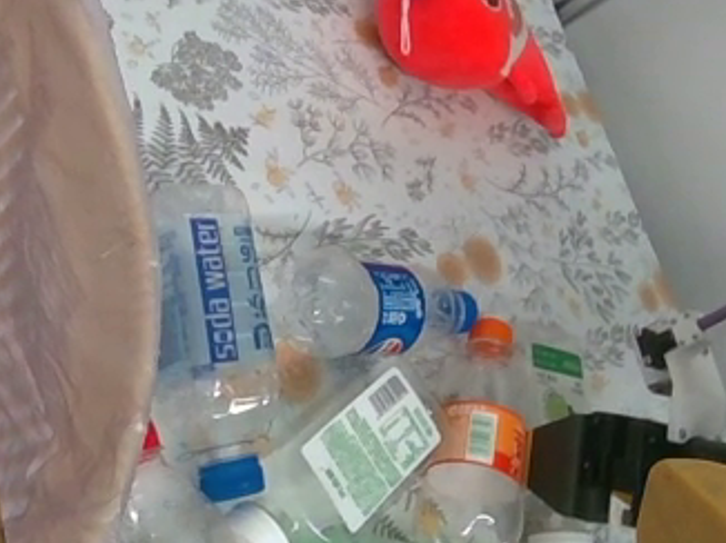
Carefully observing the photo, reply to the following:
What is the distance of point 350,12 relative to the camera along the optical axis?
2.263 feet

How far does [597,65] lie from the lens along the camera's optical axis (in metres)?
1.022

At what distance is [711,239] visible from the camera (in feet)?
3.147

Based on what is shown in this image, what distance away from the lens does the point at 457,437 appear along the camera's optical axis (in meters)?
0.545

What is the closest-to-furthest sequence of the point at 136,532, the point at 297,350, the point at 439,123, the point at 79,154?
1. the point at 79,154
2. the point at 136,532
3. the point at 297,350
4. the point at 439,123

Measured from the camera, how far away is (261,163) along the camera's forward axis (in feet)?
1.878

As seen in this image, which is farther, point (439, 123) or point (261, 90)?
point (439, 123)

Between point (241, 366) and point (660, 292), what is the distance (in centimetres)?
52.5

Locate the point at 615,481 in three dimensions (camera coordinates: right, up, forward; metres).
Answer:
(0.145, -0.120, 0.533)

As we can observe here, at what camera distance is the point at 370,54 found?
2.259 ft

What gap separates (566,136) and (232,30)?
0.375 meters

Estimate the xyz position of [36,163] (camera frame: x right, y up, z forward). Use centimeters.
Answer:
(-5.8, 1.9, 15.2)

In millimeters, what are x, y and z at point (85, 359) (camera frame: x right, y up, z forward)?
(-45, -14, 140)

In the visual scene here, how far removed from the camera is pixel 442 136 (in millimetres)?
710

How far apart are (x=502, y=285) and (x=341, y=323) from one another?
213 mm

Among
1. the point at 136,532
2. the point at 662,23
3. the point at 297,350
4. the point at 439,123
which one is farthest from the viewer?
the point at 662,23

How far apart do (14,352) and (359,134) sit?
502 millimetres

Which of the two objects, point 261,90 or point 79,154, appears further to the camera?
point 261,90

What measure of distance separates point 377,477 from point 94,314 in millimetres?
374

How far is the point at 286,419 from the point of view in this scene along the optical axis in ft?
1.692

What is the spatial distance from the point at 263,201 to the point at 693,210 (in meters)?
0.585

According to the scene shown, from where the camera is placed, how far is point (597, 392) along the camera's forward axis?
726mm
